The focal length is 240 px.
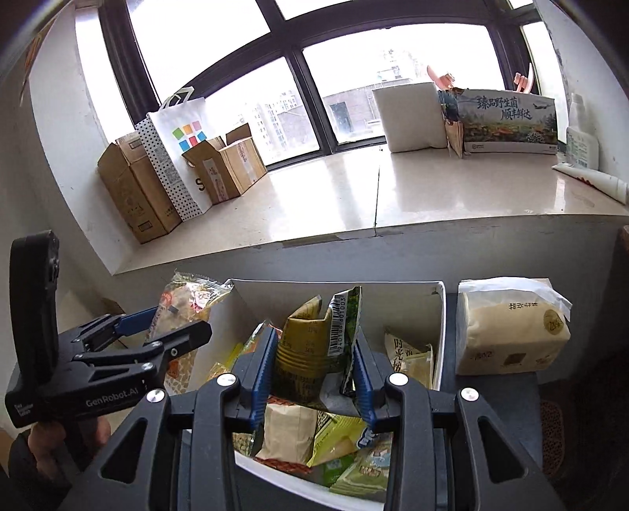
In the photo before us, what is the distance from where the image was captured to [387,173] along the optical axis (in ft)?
1.481

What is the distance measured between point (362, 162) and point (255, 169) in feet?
1.310

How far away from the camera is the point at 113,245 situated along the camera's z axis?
2.263 feet

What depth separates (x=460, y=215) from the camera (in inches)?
10.27

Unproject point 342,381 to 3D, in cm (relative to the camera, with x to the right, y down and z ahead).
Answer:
(1.4, 4.9, 9.9)

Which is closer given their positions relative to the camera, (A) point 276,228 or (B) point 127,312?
(A) point 276,228

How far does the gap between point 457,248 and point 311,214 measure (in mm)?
239

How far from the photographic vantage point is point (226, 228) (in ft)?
1.657

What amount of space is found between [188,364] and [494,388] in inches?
12.55

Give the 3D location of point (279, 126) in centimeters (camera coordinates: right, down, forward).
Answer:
(-11.3, -53.5, 77.2)

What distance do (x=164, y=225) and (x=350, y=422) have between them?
2.598 feet

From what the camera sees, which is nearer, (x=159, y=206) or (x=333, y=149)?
(x=159, y=206)

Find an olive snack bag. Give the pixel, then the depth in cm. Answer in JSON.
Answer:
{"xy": [315, 337], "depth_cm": 9.6}

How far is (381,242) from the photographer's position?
0.312 metres

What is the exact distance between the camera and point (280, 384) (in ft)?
0.333

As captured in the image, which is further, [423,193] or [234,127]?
[234,127]

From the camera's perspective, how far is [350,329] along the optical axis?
9.9 centimetres

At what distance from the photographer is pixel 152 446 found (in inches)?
1.61
